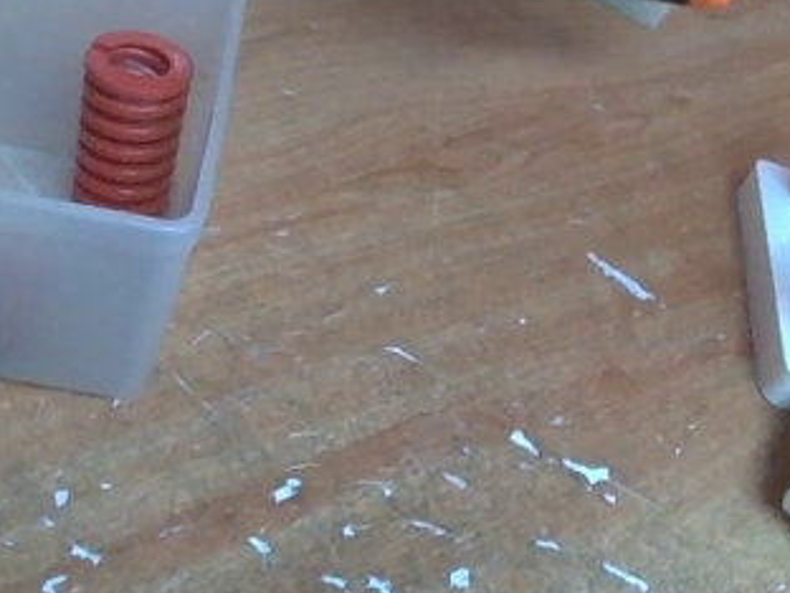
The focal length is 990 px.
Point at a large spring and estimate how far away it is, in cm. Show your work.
Pixel: (137, 74)
Opposite edges: (82, 112), (181, 129)
Size in pixels = sqrt((181 - 82)^2 + (129 - 112)^2) = 100 px
Physical size ≈ 2.8 cm
Depth = focal length * physical size / size in pixels = 990 * 2.8 / 100 = 27.7 cm
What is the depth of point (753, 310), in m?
0.349
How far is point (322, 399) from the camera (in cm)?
27.8
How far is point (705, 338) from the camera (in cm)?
33.5
